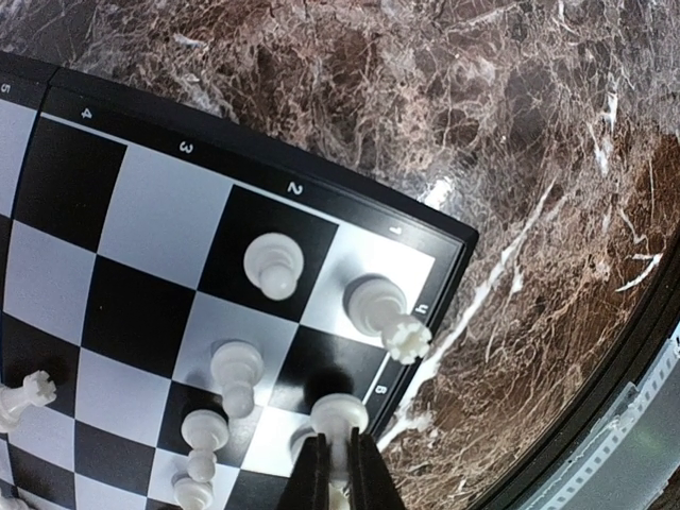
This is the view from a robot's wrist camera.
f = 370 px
Query: How far from the surface at x=46, y=48 is the surface at x=610, y=419?
Result: 367 millimetres
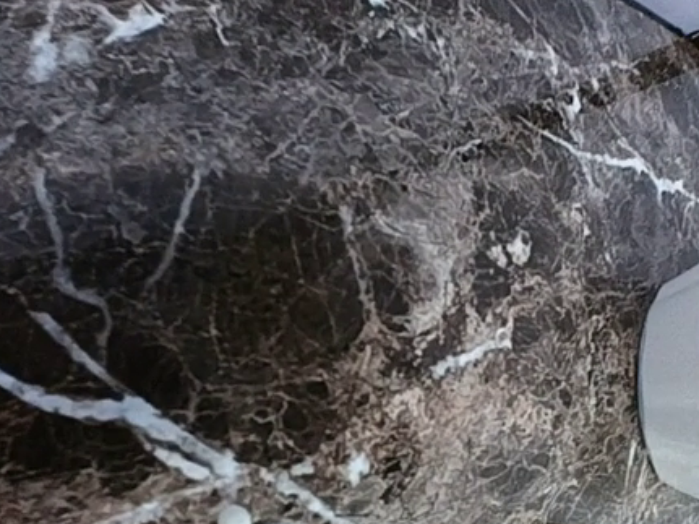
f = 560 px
Query: How far from the surface at x=158, y=523 is the surface at x=313, y=399?
Result: 53 millimetres
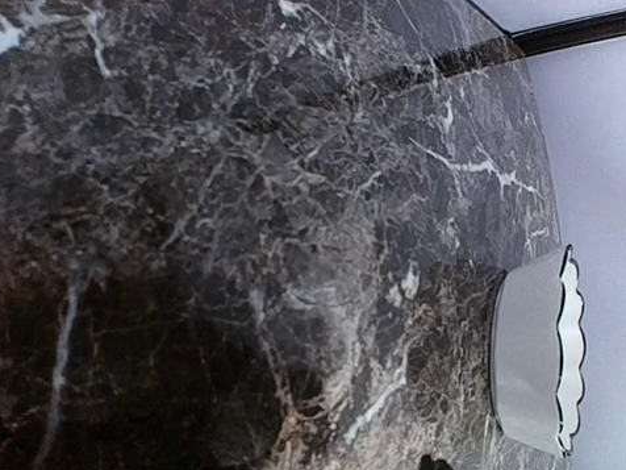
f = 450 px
Query: How far from the surface at x=199, y=32 is the surface at x=216, y=294?
Result: 64 millimetres
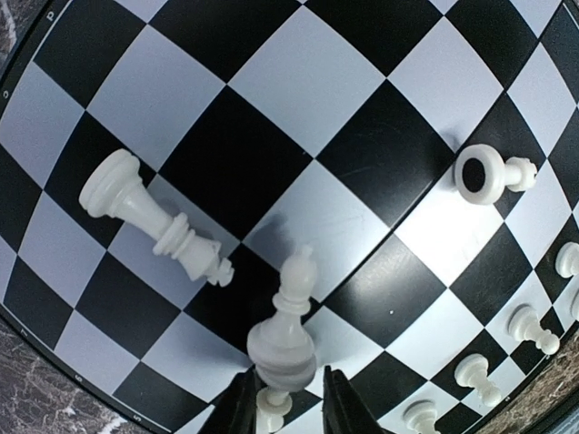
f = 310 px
Query: How far from the surface at x=79, y=398 is the surface at x=180, y=323?
Result: 107 millimetres
